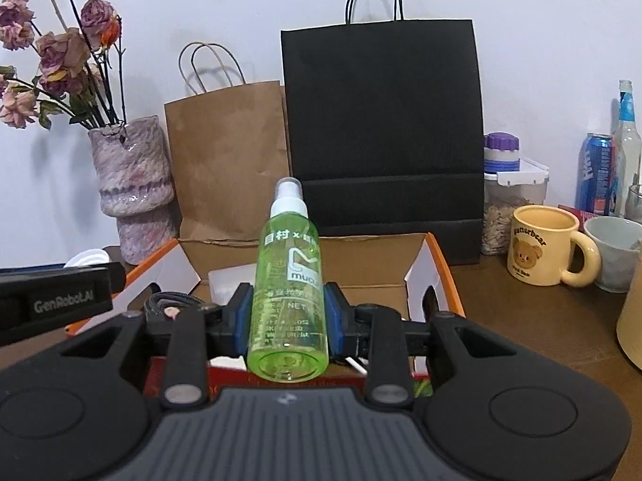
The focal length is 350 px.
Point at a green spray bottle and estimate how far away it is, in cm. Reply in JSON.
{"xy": [288, 326], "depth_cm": 11.5}
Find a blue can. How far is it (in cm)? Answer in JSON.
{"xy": [588, 200], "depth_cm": 45.6}
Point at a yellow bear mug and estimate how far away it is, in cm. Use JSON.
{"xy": [546, 234], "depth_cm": 33.6}
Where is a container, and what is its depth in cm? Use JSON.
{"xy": [506, 189], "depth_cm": 41.8}
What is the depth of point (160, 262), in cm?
42.3
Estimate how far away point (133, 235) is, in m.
0.56
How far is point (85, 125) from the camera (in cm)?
52.1
